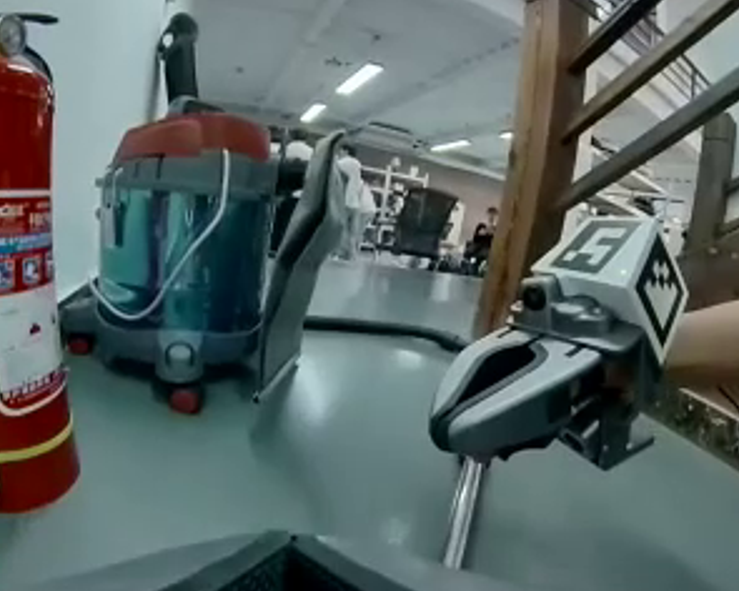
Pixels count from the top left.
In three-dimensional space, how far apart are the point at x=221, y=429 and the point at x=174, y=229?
30.7 centimeters
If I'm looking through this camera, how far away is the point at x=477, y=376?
26.6 centimeters
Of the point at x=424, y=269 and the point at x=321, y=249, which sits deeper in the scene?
The point at x=424, y=269
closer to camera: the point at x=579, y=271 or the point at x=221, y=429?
The point at x=579, y=271
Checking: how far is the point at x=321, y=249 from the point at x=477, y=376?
34.1 centimeters
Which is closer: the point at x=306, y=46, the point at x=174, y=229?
The point at x=174, y=229
